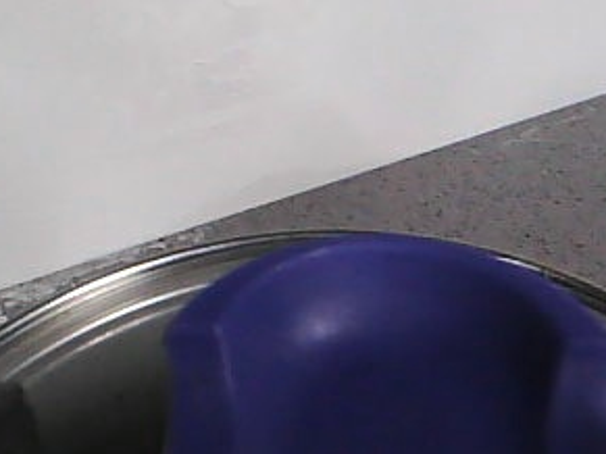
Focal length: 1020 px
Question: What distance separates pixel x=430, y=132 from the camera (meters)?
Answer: Roughly 0.488 metres

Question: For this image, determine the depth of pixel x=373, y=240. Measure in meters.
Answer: Roughly 0.143 metres

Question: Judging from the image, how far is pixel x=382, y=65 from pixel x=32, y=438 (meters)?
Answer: Roughly 0.357 metres

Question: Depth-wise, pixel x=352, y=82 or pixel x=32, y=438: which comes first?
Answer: Pixel x=32, y=438

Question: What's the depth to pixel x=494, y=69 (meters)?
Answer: Roughly 0.488 metres

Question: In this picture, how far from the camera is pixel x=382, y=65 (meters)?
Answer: Roughly 0.446 metres

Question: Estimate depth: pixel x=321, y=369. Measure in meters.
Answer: Roughly 0.134 metres

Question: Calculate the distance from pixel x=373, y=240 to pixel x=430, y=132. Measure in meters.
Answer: Roughly 0.352 metres

